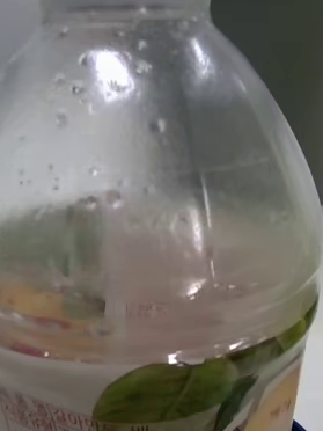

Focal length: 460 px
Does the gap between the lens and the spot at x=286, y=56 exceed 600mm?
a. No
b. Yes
a
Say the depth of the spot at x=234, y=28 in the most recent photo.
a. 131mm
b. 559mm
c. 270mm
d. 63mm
c
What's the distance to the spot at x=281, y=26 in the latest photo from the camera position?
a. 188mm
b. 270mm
b
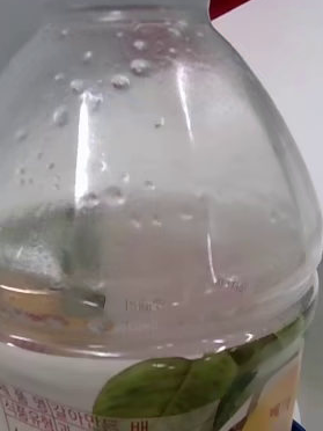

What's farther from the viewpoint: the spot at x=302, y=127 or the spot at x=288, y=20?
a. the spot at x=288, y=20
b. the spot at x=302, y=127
a
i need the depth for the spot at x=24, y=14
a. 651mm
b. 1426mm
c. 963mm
b
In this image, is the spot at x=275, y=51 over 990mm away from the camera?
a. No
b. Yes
a
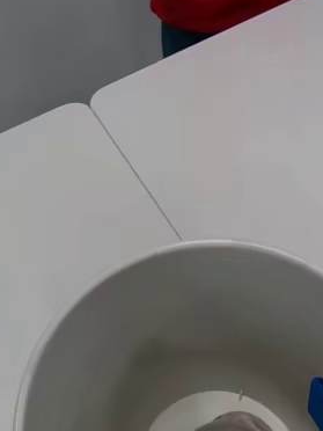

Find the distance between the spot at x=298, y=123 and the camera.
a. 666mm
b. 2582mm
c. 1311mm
a
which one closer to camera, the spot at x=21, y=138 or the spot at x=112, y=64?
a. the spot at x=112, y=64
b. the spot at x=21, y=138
b
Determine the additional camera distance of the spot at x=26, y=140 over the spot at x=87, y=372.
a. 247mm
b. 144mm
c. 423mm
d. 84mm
c
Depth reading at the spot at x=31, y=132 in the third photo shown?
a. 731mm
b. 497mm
a
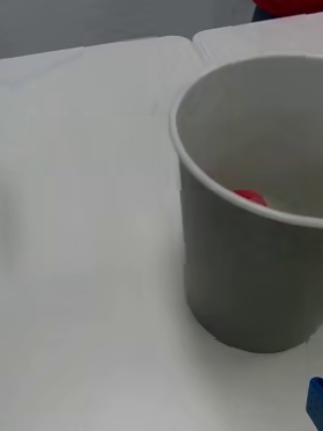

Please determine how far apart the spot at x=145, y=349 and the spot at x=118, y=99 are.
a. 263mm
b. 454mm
b
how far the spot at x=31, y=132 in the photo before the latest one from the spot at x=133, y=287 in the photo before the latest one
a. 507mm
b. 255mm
a
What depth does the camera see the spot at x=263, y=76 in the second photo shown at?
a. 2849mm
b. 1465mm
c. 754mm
c
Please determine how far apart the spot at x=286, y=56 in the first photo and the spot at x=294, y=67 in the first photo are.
10mm
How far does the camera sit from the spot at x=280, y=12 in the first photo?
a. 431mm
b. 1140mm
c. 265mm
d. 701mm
c
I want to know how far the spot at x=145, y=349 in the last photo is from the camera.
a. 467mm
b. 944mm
a
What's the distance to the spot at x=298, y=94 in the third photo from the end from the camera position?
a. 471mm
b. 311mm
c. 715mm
c
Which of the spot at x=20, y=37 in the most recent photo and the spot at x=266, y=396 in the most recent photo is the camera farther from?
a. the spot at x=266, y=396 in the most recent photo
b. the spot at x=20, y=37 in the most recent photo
b
